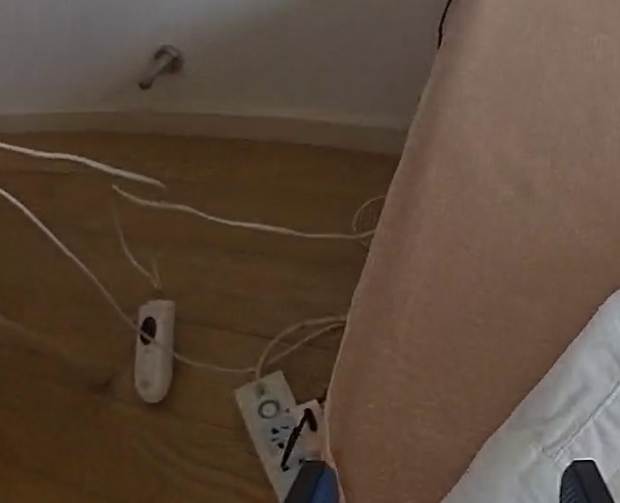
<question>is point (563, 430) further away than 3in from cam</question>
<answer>Yes</answer>
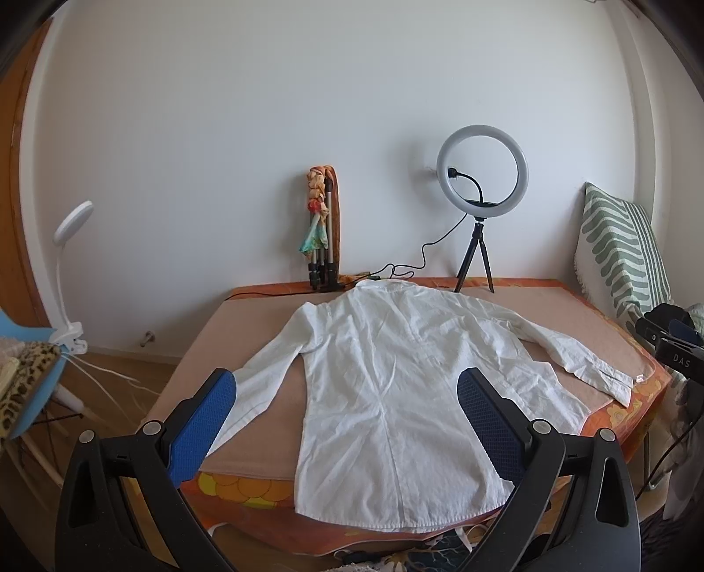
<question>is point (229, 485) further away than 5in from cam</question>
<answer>Yes</answer>
